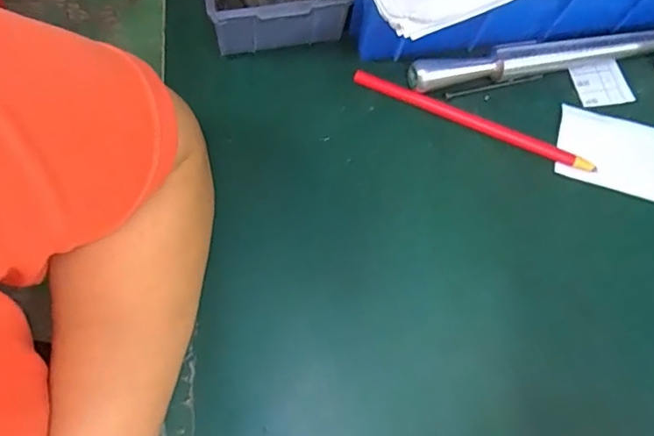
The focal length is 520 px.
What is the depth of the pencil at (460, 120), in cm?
36.0
